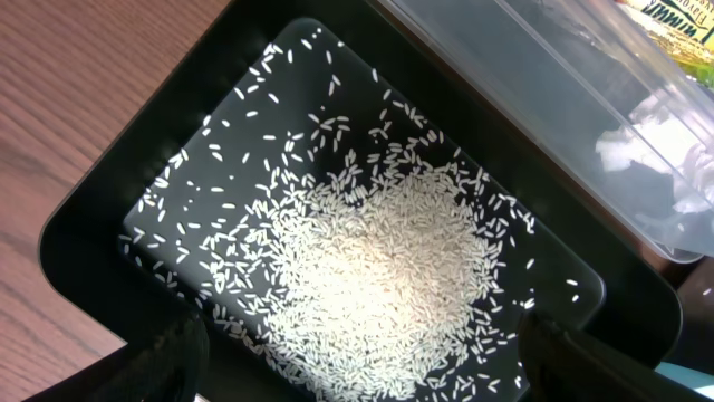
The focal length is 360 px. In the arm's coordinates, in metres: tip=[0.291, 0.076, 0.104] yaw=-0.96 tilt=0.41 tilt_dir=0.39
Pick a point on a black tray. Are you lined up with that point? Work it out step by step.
Black tray: at (93, 277)
Spot straight below the gripper: (339, 251)
Gap right in the picture ≈ -0.130 m
Gap up in the picture ≈ -0.014 m
Picture right, in the arm's axes = (cos(yaw), sin(yaw)) = (cos(-0.96), sin(-0.96)) = (0.574, -0.819)
Picture up, in the arm's axes = (-sin(yaw), cos(yaw)) = (0.819, 0.574)
Move = gap right · picture right + gap up · picture up = -0.130 · (0.574, -0.819) + (-0.014) · (0.819, 0.574) = (-0.086, 0.098) m
Goal = tip + move = (0.291, 0.076) + (-0.086, 0.098) = (0.205, 0.174) m
Length of the move = √((-0.086)² + 0.098²) = 0.130 m
Lined up (within 0.02 m)? 0.130 ≥ 0.02, so no
